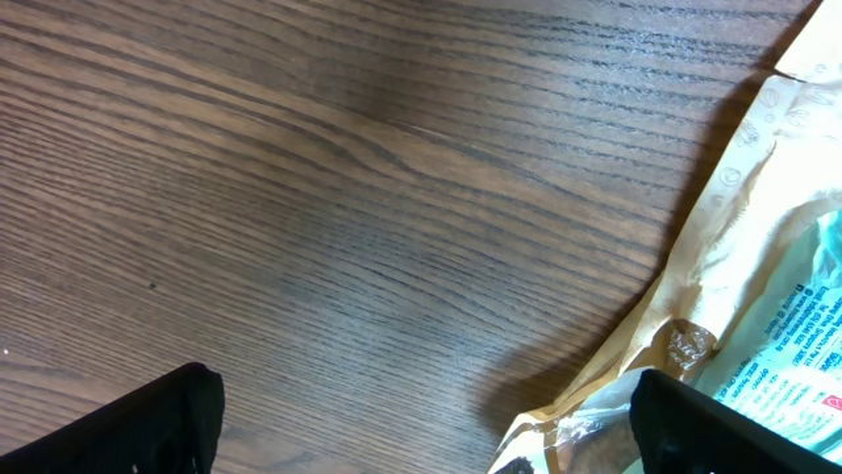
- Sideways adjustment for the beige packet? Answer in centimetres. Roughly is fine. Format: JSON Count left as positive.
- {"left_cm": -10}
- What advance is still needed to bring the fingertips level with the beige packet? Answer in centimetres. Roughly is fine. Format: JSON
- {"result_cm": 4}
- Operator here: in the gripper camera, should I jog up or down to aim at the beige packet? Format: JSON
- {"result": "up"}
